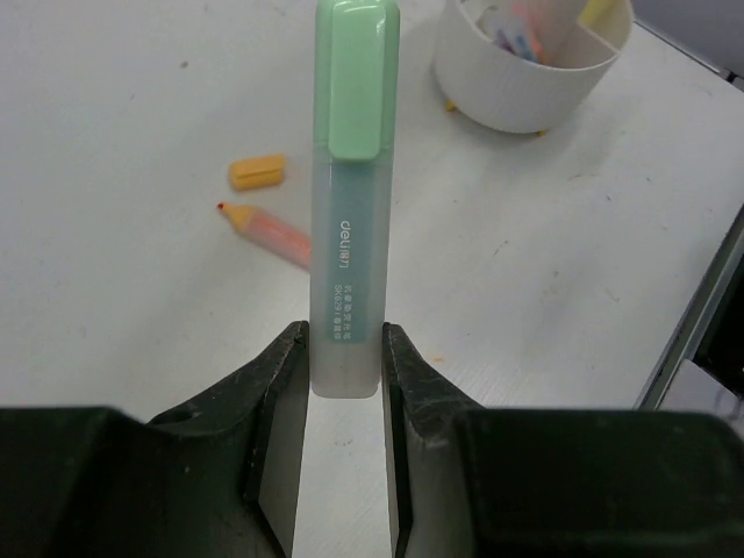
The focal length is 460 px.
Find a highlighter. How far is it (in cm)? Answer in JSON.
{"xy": [357, 31], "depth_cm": 11.7}
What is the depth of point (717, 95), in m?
0.480
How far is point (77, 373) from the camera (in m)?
0.311
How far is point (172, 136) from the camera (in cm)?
38.4
